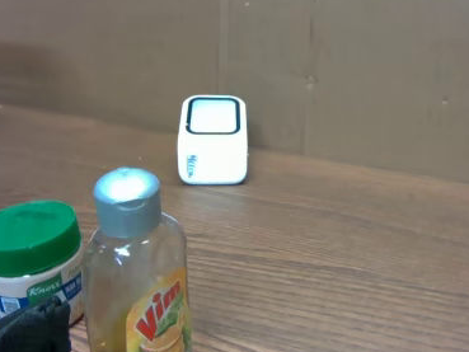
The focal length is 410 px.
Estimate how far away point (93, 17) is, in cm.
68.5
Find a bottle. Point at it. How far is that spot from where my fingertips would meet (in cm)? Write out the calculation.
Where the fingertips would meet: at (285, 319), depth ≈ 9.5 cm
Bottle: at (139, 315), depth ≈ 21.8 cm
Forward = object depth − fingertip depth = 21.8 − 9.5 = 12.3 cm
Right of the fingertips ≈ -7.8 cm
Down from the fingertips ≈ 4.3 cm
Straight-line distance = √(forward² + right² + down²) = √(12.3² + (-7.8)² + 4.3²) = 15.2 cm
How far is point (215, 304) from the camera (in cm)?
35.3
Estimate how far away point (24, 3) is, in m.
0.72
